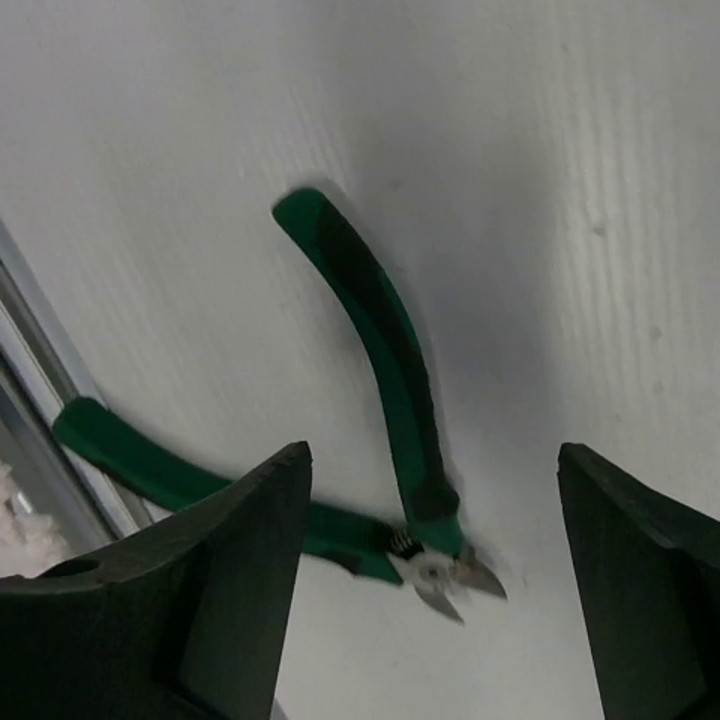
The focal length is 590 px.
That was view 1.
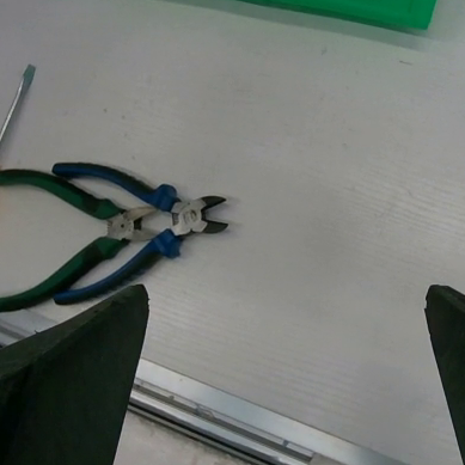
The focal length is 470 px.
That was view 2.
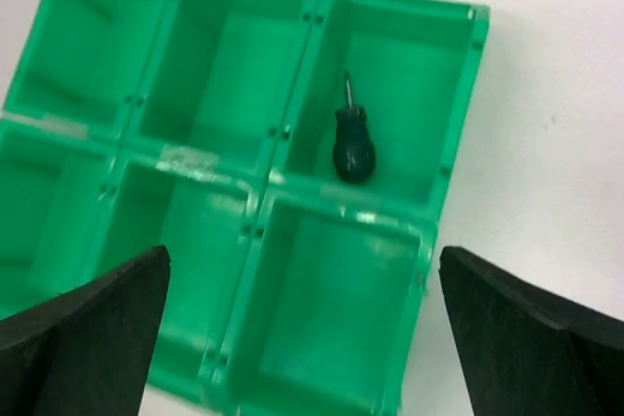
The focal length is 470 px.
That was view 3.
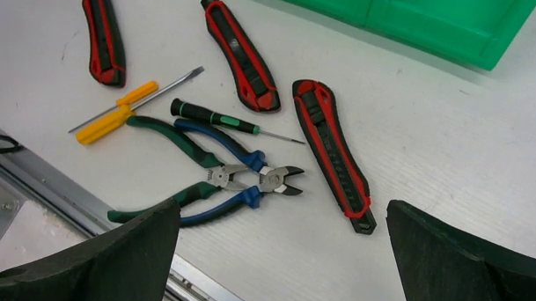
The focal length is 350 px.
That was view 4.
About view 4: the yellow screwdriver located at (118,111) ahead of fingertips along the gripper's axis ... 207mm
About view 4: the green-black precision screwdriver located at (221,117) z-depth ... 350mm
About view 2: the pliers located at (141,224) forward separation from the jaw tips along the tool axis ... 160mm
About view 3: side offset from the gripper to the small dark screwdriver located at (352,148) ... 38mm right
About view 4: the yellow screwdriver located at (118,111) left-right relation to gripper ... left
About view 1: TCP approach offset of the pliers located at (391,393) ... 23mm
